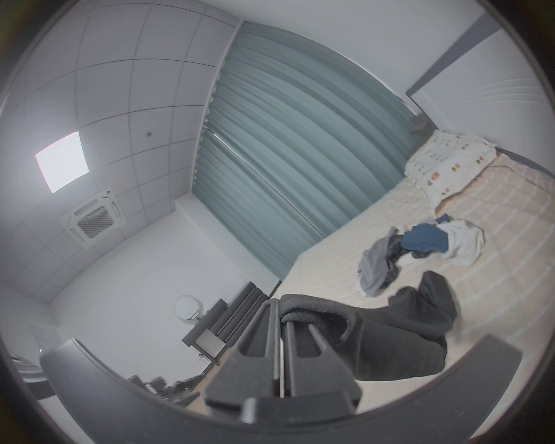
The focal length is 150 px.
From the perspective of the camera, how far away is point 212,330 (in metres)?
2.041

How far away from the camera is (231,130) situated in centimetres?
185.8

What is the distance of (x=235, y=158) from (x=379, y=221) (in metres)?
2.009

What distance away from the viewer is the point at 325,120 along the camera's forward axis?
4.216 feet

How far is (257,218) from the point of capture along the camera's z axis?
2.490 meters

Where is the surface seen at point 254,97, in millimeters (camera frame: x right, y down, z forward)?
(-266, -1512, 1469)

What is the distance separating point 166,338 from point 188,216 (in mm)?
2439

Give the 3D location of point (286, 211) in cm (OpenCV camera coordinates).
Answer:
(14.3, -15.5, 211.1)

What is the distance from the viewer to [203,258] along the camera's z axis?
292.2 centimetres

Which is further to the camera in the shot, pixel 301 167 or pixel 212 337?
pixel 212 337

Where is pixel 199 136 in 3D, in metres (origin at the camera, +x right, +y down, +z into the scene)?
(-1.318, -1.474, 2.164)

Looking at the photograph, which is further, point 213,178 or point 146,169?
point 213,178

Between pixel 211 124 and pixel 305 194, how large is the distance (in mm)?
1830

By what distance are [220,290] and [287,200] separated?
7.298 feet

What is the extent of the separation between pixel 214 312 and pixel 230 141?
277.0cm

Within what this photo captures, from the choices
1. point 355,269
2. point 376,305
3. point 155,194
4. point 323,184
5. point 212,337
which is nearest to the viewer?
point 376,305

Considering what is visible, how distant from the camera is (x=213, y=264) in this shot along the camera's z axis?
9.712 ft

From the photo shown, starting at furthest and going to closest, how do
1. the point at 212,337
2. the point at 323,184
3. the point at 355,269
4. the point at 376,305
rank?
the point at 212,337, the point at 323,184, the point at 355,269, the point at 376,305

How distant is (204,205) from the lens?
3.181m

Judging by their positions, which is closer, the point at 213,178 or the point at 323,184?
the point at 323,184

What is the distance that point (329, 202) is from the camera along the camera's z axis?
5.642 ft

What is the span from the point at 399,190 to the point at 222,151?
7.595 feet
